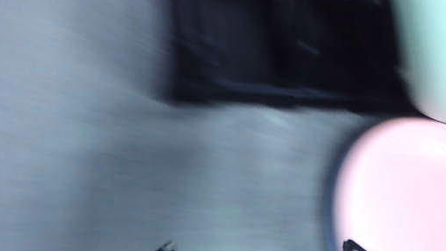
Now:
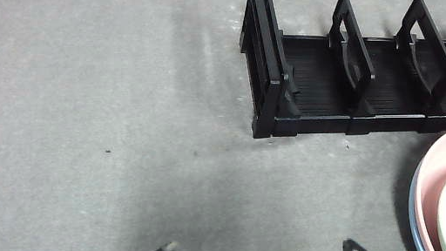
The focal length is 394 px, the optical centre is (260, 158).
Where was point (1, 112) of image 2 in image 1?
out of view
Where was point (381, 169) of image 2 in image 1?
[314, 155]
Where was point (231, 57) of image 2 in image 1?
out of view
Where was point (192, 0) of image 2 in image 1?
out of view
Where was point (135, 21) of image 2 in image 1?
out of view
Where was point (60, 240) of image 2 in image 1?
out of view
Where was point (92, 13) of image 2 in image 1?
out of view
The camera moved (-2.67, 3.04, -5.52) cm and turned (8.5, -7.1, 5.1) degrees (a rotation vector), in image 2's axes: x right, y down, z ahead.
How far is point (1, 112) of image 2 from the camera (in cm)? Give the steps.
In image 1: out of view, so can't triangulate
Estimated depth ≈ 33.7 cm
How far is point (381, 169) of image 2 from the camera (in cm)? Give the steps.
In image 1: (314, 155)
Lens distortion: small
With the camera's turn undone = (314, 155) rotated by (-8.5, 7.1, -5.1) degrees = (368, 207)
Shift in y = 207 − 169 = 38 px
Pixels from centre = 207 − 158 = 49 px
Depth = (focal length × move down − pixels from centre × move ahead) / shift = (394 × 3.04 − 49 × (-5.52)) / 38 = (1197.76 − (-270.48)) / 38 = 1468.24 / 38 = 38.6 cm
